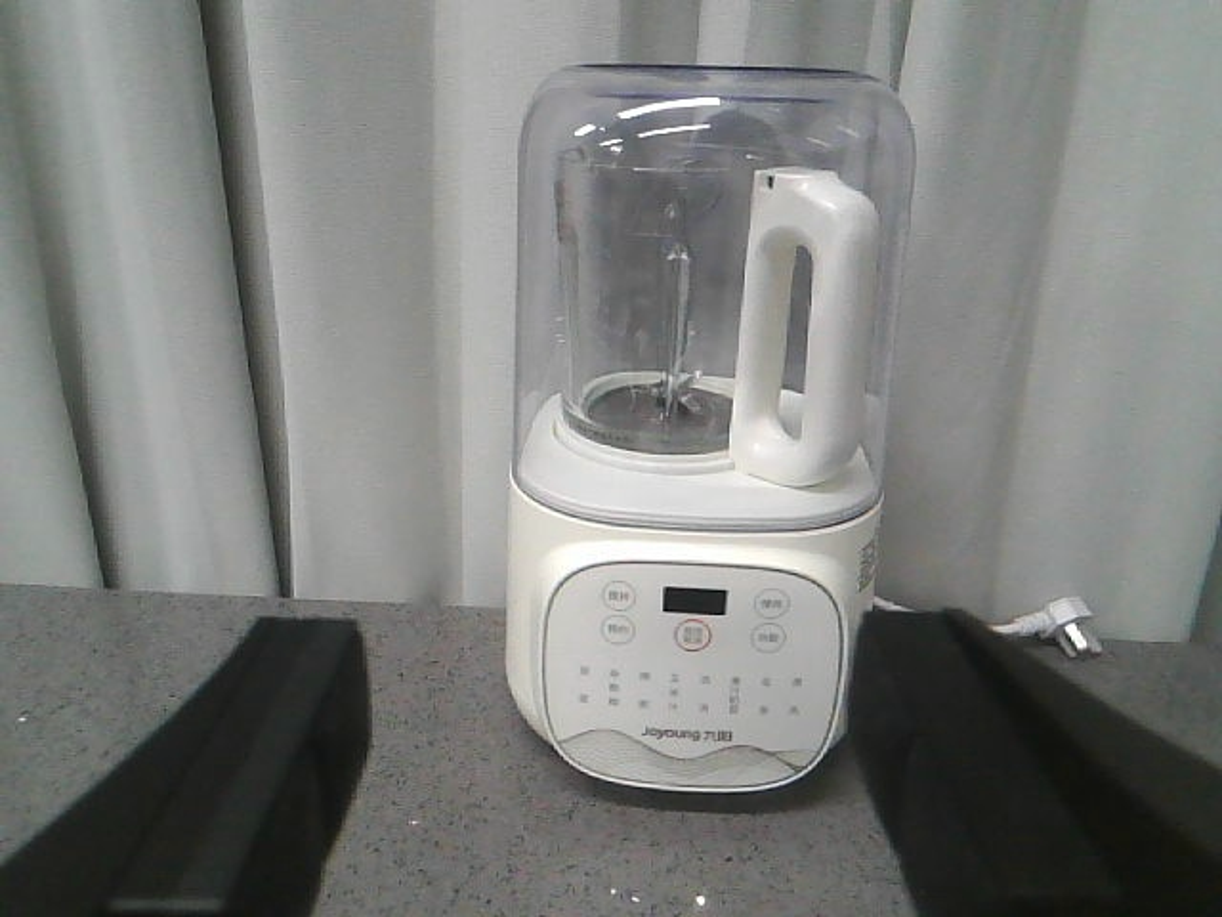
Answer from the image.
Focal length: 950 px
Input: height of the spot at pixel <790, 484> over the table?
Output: 6.8in
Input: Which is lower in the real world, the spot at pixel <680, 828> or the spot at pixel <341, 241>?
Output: the spot at pixel <680, 828>
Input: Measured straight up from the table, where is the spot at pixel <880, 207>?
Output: 12.1in
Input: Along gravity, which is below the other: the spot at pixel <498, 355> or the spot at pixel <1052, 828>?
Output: the spot at pixel <498, 355>
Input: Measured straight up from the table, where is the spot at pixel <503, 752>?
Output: 0.0in
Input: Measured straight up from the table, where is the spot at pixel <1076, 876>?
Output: 12.6in
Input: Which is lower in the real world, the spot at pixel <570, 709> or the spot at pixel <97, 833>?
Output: the spot at pixel <570, 709>
